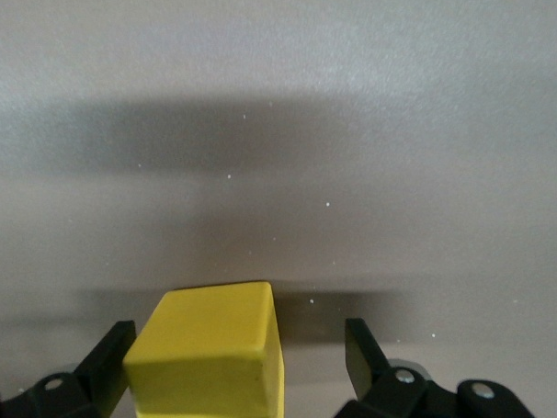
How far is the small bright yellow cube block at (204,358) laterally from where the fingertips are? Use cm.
Just about 1.0 centimetres to the left.
